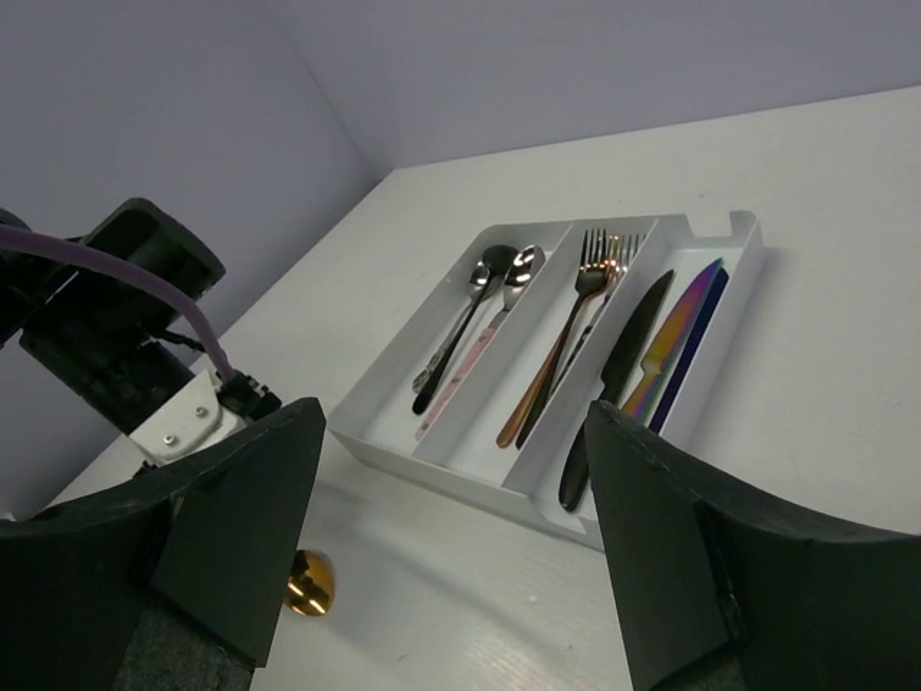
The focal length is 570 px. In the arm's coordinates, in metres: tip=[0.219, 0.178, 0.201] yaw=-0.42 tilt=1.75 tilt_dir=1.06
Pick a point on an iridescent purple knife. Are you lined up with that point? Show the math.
Iridescent purple knife: pixel (667, 344)
Where the gripper would land if lowered straight down: (653, 680)
Gap right in the picture ≈ 0.061 m
Gap up in the picture ≈ 0.198 m
Picture right, in the arm's axes = (cos(yaw), sin(yaw)) = (cos(-0.42), sin(-0.42)) = (0.913, -0.408)
Picture up, in the arm's axes = (-sin(yaw), cos(yaw)) = (0.408, 0.913)
Move = gap right × picture right + gap up × picture up = 0.061 × (0.913, -0.408) + 0.198 × (0.408, 0.913) = (0.136, 0.156) m
Goal = tip + move = (0.219, 0.178) + (0.136, 0.156) = (0.355, 0.334) m
Distance to move = √(0.136² + 0.156²) = 0.207 m
Lined up (within 0.02 m)? 0.207 ≥ 0.02, so no
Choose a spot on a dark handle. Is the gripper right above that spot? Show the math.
Dark handle: pixel (426, 395)
Where the gripper would land if lowered straight down: (653, 680)
Gap right in the picture ≈ -0.129 m
Gap up in the picture ≈ 0.233 m
Picture right, in the arm's axes = (cos(yaw), sin(yaw)) = (cos(-0.42), sin(-0.42)) = (0.913, -0.408)
Picture up, in the arm's axes = (-sin(yaw), cos(yaw)) = (0.408, 0.913)
Move = gap right × picture right + gap up × picture up = -0.129 × (0.913, -0.408) + 0.233 × (0.408, 0.913) = (-0.023, 0.265) m
Goal = tip + move = (0.219, 0.178) + (-0.023, 0.265) = (0.196, 0.443) m
Distance to move = √((-0.023)² + 0.265²) = 0.266 m
Lined up (within 0.02 m)? 0.266 ≥ 0.02, so no
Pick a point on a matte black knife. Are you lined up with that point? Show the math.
Matte black knife: pixel (622, 360)
Where the gripper would land if lowered straight down: (653, 680)
Gap right in the picture ≈ 0.029 m (measured in the arm's xy plane; from this camera angle, the point appears left of the landing spot)
Gap up in the picture ≈ 0.196 m
Picture right, in the arm's axes = (cos(yaw), sin(yaw)) = (cos(-0.42), sin(-0.42)) = (0.913, -0.408)
Picture up, in the arm's axes = (-sin(yaw), cos(yaw)) = (0.408, 0.913)
Move = gap right × picture right + gap up × picture up = 0.029 × (0.913, -0.408) + 0.196 × (0.408, 0.913) = (0.106, 0.167) m
Goal = tip + move = (0.219, 0.178) + (0.106, 0.167) = (0.325, 0.345) m
Distance to move = √(0.106² + 0.167²) = 0.198 m
Lined up (within 0.02 m)? 0.198 ≥ 0.02, so no
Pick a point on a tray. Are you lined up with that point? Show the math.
Tray: pixel (458, 431)
Where the gripper would land if lowered straight down: (653, 680)
Gap right in the picture ≈ -0.098 m
Gap up in the picture ≈ 0.180 m
Picture right, in the arm's axes = (cos(yaw), sin(yaw)) = (cos(-0.42), sin(-0.42)) = (0.913, -0.408)
Picture up, in the arm's axes = (-sin(yaw), cos(yaw)) = (0.408, 0.913)
Move = gap right × picture right + gap up × picture up = -0.098 × (0.913, -0.408) + 0.180 × (0.408, 0.913) = (-0.016, 0.204) m
Goal = tip + move = (0.219, 0.178) + (-0.016, 0.204) = (0.203, 0.382) m
Distance to move = √((-0.016)² + 0.204²) = 0.205 m
Lined up (within 0.02 m)? 0.205 ≥ 0.02, so no
